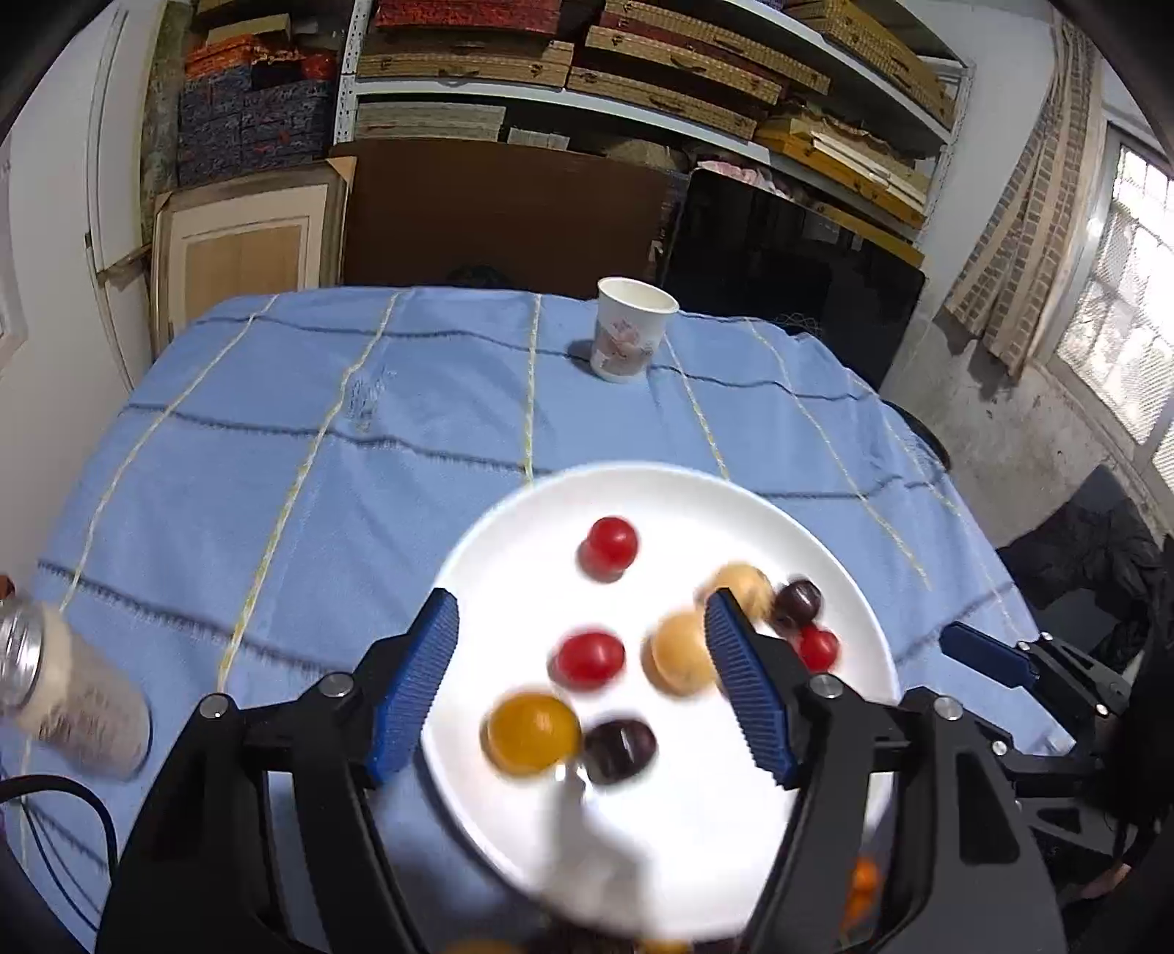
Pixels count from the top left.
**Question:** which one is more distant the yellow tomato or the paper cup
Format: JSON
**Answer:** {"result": "paper cup"}

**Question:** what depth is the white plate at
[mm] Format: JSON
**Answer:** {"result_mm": 156}

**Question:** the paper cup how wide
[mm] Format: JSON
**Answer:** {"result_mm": 62}

